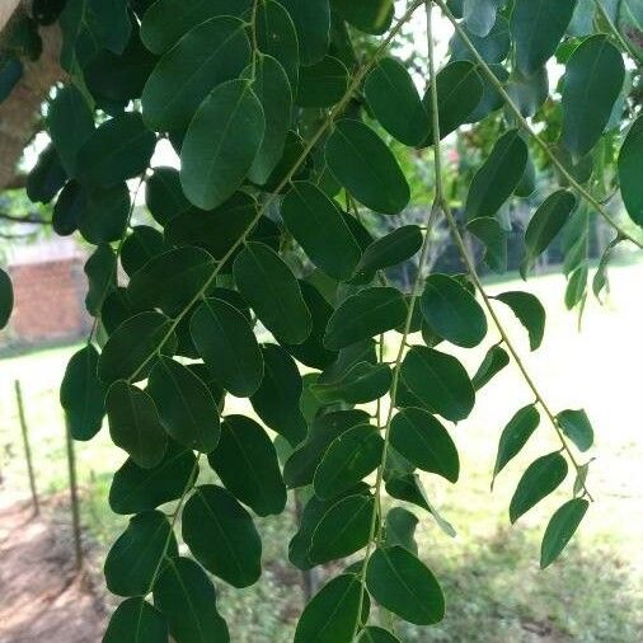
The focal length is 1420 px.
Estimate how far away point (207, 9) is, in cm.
45.0
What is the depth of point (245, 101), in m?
0.432
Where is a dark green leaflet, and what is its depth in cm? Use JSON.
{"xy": [223, 145], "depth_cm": 43.1}
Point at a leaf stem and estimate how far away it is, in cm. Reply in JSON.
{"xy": [173, 524], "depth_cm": 48.0}
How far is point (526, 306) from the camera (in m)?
0.481
